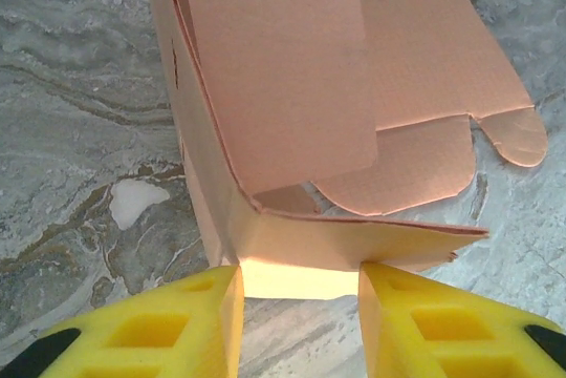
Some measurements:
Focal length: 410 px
The paper box seen at (268, 59): how do the jaws need to move on all three axes to get there? Roughly is fine. -> 6 millimeters left, 49 millimeters up, 13 millimeters forward
